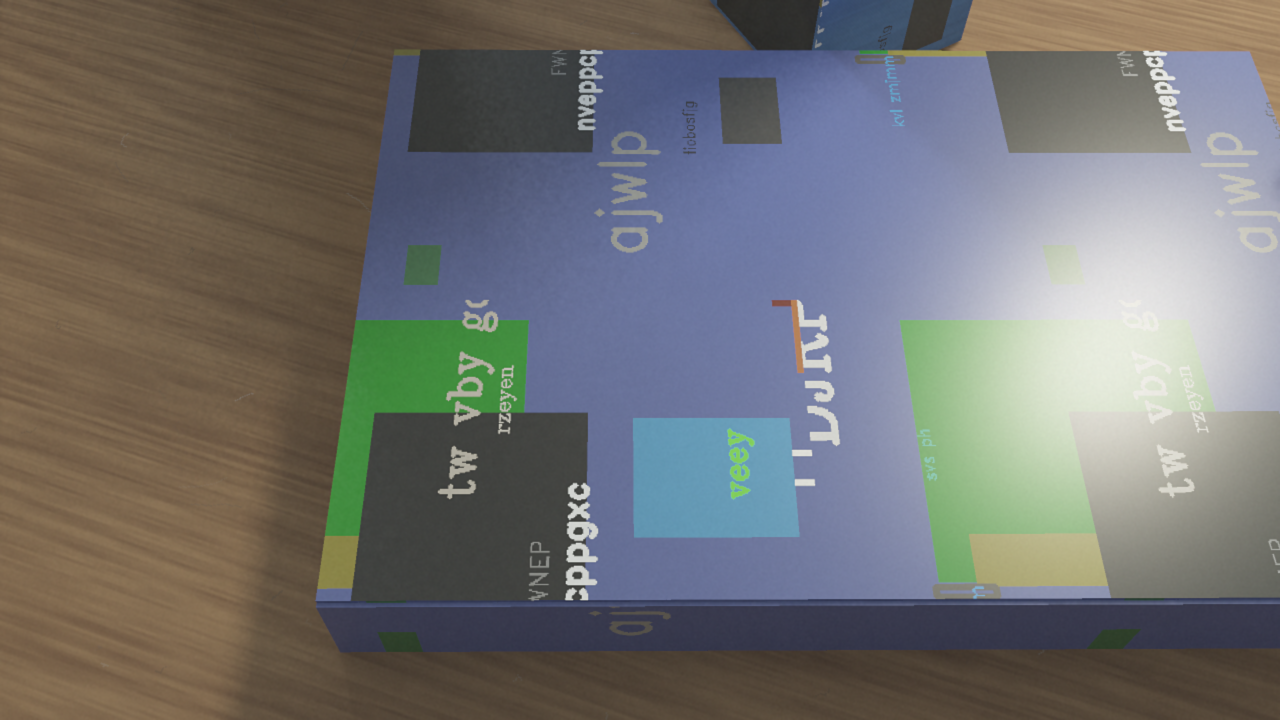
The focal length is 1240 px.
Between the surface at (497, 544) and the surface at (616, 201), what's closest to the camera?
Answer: surface at (497, 544)
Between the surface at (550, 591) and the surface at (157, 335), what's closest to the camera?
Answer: surface at (550, 591)
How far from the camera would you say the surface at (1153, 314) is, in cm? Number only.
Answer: 29.8
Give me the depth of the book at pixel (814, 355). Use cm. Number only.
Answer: 29.1
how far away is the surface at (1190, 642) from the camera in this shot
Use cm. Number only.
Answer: 27.8
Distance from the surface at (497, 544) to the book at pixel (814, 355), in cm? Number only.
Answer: 8.6
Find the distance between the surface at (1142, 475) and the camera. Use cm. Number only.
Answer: 27.4
